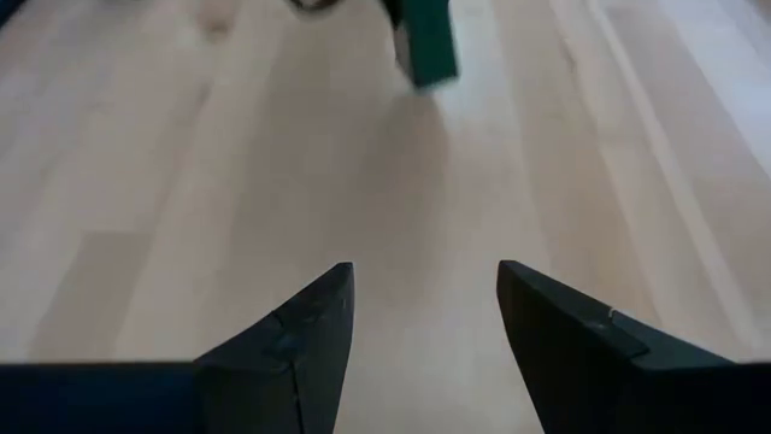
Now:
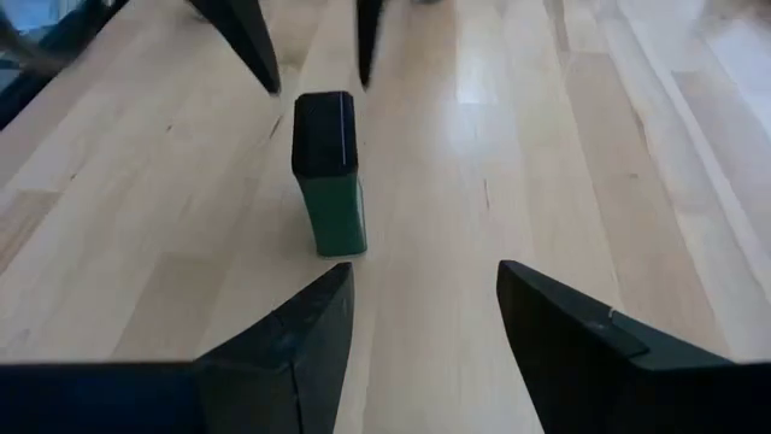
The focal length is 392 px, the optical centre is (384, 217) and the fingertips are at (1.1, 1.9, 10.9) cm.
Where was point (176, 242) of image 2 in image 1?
[100, 220]
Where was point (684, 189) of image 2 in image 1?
[610, 121]
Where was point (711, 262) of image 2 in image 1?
[635, 195]
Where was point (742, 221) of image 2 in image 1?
[665, 146]
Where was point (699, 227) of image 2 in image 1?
[623, 156]
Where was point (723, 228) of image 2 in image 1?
[646, 155]
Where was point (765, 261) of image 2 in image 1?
[689, 193]
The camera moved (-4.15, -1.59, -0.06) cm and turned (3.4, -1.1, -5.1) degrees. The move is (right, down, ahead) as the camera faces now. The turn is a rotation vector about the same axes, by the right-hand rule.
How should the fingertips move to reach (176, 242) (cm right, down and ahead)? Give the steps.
In image 1: (100, 220)
Lens distortion: small
Without the rotation = (100, 220) rotated by (-3.4, 1.1, 5.1) degrees = (111, 218)
Disparity in x = 111 − 176 = -65 px
Pixels from centre = 111 − 384 = -273 px
Depth = (focal length × move right − pixels from centre × move ahead) / disparity = (392 × (-4.15) − (-273) × (-0.06)) / (-65) = (-1626.8 − 16.38) / (-65) = -1643.18 / (-65) = 25.3 cm
Right of the camera = (x − centre x) × depth / focal length = (176 − 384) × 25.3 / 392 = -13.4 cm
Down from the camera = (y − centre y) × depth / focal length = (242 − 217) × 25.3 / 392 = 1.6 cm
Offset = (right, down, depth) − fingertips = (-13.4, 1.6, 25.3) − (1.1, 1.9, 10.9) = (-14.5, -0.3, 14.4) cm
Between the fingers? no
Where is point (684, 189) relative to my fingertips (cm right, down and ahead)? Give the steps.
In image 1: (610, 121)
Lens distortion: small
Without the rotation = (610, 121) rotated by (-3.4, 1.1, 5.1) degrees = (624, 165)
Disparity in x = 624 − 684 = -60 px
Pixels from centre = 624 − 384 = 240 px
Depth = (focal length × move right − pixels from centre × move ahead) / disparity = (392 × (-4.15) − 240 × (-0.06)) / (-60) = (-1626.8 − (-14.4)) / (-60) = -1612.4 / (-60) = 26.9 cm
Right of the camera ≈ 20.9 cm
Down from the camera ≈ -1.9 cm
Offset = (right, down, depth) − fingertips = (20.9, -1.9, 26.9) − (1.1, 1.9, 10.9) = (19.8, -3.8, 16.0) cm
Between the fingers? no
